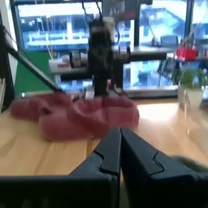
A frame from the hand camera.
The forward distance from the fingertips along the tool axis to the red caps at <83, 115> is 0.36 meters.
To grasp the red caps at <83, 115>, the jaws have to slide left.
